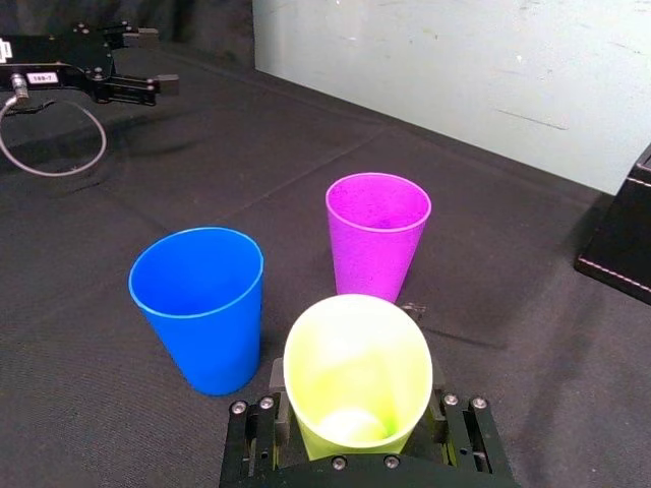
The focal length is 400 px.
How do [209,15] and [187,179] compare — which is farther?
[209,15]

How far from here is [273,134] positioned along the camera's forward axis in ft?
1.622

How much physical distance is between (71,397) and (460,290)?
26.3 centimetres

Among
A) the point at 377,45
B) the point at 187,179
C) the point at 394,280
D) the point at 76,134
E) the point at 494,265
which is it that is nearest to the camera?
the point at 394,280

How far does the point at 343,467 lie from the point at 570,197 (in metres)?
0.390

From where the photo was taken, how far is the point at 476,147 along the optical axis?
48.0 centimetres

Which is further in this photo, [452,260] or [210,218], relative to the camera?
[210,218]

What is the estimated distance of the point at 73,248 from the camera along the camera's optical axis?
1.063 feet

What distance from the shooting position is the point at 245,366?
0.222m

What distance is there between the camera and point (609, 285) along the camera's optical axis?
1.008 ft

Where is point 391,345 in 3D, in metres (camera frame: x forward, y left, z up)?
(0.173, -0.027, -0.041)

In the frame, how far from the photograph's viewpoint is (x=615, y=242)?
0.290 m

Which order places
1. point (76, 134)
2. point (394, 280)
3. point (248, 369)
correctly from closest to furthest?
point (248, 369)
point (394, 280)
point (76, 134)

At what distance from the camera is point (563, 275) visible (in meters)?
0.318

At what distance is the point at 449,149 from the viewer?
0.476m

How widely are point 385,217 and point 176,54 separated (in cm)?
65.9

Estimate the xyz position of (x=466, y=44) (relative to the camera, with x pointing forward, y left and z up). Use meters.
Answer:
(0.687, -0.236, 0.357)

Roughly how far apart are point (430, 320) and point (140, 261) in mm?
187

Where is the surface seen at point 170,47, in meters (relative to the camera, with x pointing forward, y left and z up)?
(0.784, 0.314, 0.401)

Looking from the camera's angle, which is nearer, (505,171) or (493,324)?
(493,324)

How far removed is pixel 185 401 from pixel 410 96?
74.9 cm

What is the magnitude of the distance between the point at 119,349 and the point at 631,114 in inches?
27.62

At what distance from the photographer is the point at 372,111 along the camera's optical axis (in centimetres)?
55.9
